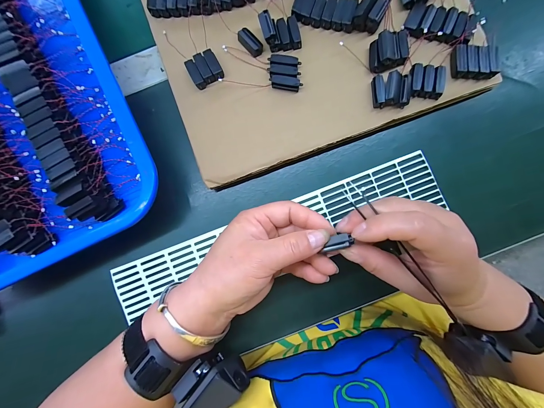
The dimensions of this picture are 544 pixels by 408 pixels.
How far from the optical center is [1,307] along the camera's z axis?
10.11 inches

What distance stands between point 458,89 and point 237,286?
280 millimetres

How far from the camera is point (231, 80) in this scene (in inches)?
9.55

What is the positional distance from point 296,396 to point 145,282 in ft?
0.564

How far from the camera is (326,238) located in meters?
0.186

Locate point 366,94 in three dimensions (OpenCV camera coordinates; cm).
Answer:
(9.3, -10.8, 24.0)

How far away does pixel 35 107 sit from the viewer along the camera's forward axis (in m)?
0.224

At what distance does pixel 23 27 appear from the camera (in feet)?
0.793

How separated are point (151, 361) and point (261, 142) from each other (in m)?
0.205

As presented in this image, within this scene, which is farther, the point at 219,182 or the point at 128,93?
the point at 128,93

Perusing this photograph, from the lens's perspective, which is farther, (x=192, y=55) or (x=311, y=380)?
(x=192, y=55)

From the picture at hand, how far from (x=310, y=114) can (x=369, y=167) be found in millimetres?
82

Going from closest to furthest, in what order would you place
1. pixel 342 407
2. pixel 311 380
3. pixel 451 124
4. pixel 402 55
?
pixel 342 407 < pixel 311 380 < pixel 402 55 < pixel 451 124

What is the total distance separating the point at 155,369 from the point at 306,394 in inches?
4.42

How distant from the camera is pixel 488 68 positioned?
227mm

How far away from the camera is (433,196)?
0.809ft

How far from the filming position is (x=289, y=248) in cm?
17.5

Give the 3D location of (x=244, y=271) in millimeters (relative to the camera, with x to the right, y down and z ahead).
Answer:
(-19, 47, 171)

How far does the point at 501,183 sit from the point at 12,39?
19.59 inches

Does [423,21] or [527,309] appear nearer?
[527,309]

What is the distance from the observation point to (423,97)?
9.23 inches

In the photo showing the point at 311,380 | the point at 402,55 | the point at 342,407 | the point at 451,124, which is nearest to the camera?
the point at 342,407

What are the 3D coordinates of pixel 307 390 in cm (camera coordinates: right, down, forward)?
(2.7, 14.3, 18.6)
